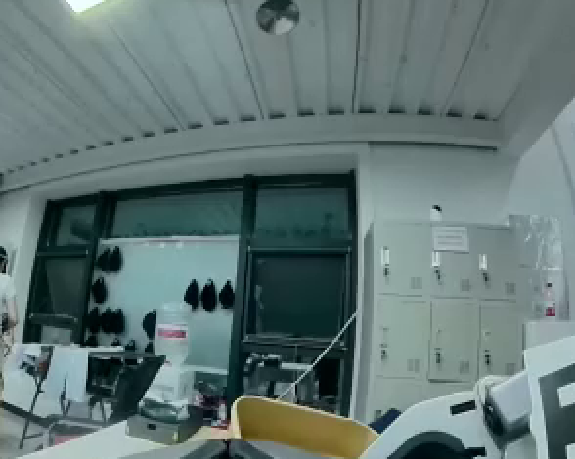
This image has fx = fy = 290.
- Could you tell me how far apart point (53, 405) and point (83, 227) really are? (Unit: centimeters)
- about 235.5 cm
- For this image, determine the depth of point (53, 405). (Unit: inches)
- about 89.6 in
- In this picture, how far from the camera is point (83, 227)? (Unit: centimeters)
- about 344.1 cm
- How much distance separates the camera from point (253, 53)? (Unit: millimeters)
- about 2274 mm
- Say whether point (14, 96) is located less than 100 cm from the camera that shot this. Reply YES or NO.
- NO
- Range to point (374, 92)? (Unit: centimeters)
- about 269.9 cm
